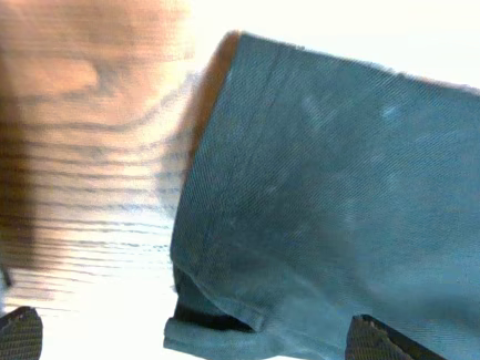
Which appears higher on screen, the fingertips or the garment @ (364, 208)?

the garment @ (364, 208)

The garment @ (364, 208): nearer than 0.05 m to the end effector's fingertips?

no

